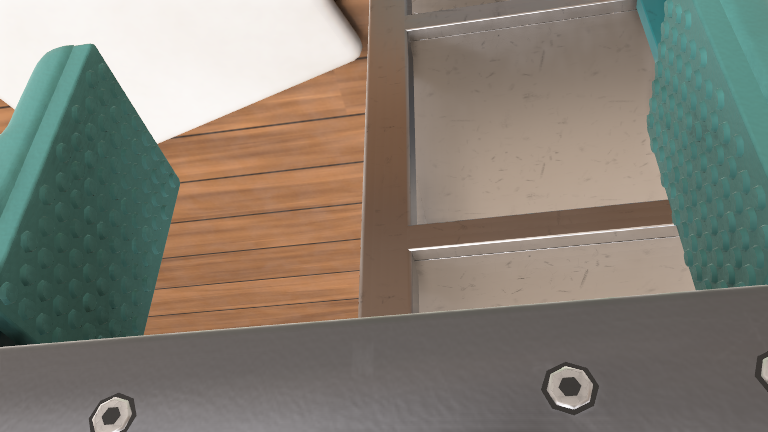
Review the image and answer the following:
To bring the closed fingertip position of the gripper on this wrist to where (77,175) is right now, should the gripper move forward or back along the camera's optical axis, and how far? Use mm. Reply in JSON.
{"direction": "back", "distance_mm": 18}

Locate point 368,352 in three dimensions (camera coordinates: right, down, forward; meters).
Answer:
(-0.001, 0.013, 0.068)

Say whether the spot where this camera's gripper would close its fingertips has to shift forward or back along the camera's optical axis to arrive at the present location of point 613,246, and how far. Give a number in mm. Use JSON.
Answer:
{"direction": "forward", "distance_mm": 391}

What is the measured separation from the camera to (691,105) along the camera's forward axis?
104 mm

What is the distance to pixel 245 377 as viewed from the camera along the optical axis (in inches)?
2.69

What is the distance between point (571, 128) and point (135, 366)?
76.4cm

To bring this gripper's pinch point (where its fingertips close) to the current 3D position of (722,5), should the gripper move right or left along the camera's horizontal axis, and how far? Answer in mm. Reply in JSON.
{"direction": "right", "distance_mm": 47}

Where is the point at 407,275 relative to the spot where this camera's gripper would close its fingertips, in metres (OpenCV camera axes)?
(0.017, 0.067, 0.385)

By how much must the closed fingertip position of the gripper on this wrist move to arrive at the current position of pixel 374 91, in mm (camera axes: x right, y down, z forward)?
(-9, -89, 512)

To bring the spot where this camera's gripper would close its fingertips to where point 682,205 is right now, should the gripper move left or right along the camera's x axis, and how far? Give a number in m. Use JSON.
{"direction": "right", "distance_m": 0.048}

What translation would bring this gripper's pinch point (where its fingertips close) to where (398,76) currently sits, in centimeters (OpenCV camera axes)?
(1.3, -10.4, 51.8)

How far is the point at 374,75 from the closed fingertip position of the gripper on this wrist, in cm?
53.6

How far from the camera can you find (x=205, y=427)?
0.066 m

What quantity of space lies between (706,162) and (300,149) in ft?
4.322

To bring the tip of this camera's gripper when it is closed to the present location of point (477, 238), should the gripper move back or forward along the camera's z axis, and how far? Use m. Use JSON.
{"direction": "forward", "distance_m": 0.394}

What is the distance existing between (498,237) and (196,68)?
803mm

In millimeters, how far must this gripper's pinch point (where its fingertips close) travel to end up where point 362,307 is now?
386

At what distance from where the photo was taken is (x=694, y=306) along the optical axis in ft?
0.212

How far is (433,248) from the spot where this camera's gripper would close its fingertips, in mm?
402

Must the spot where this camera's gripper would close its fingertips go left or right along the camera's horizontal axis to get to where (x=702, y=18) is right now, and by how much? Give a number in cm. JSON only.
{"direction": "right", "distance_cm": 4.4}
